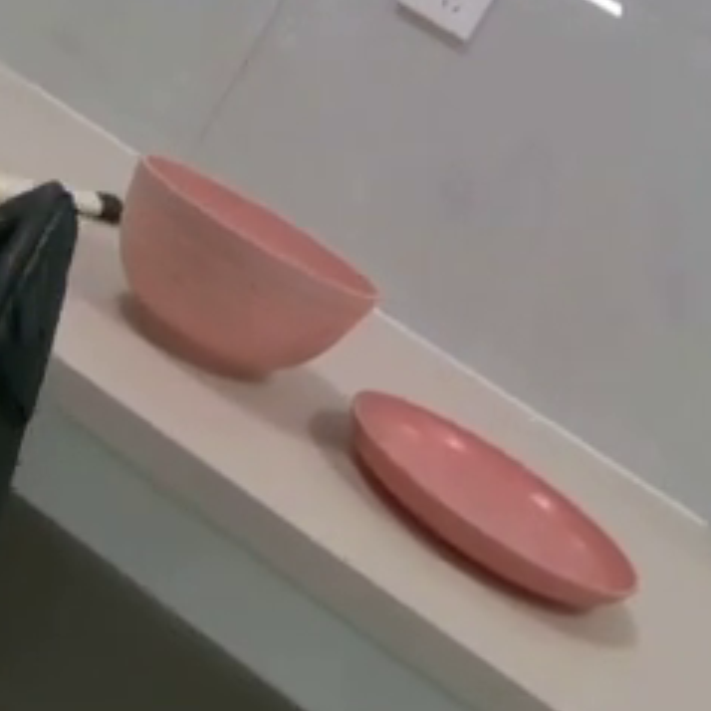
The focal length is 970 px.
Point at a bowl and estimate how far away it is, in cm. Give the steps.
Location: (237, 270)
Endpoints: (119, 221), (332, 343)
Size in pixels = √((332 − 119)² + (343 − 221)²) = 245 px
Actual size ≈ 12.1 cm
Depth = focal length × actual size ÷ size in pixels = 970 × 12.1 ÷ 245 = 47.9 cm
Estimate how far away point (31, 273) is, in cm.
10.1
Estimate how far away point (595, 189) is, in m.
0.93
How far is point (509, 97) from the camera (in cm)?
94.8
